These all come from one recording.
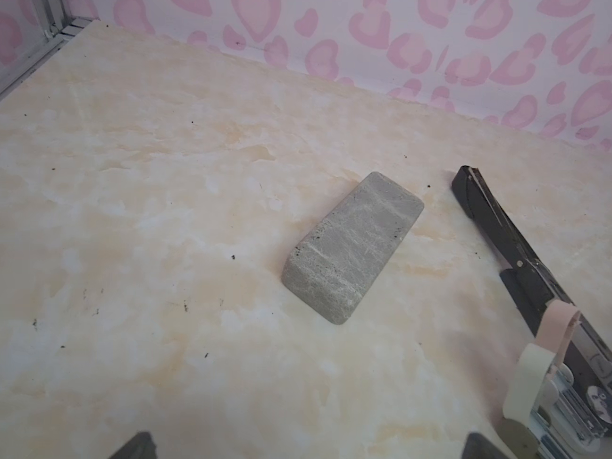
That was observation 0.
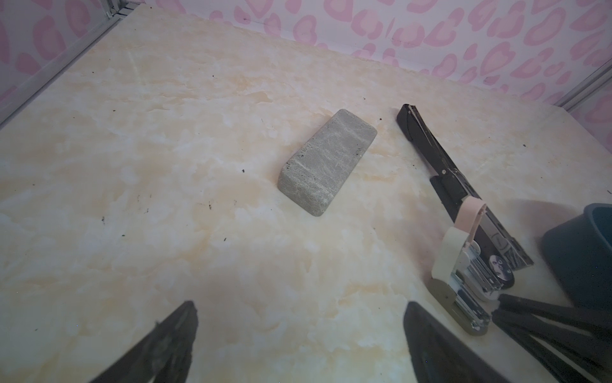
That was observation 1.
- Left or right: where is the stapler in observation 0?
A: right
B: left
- A
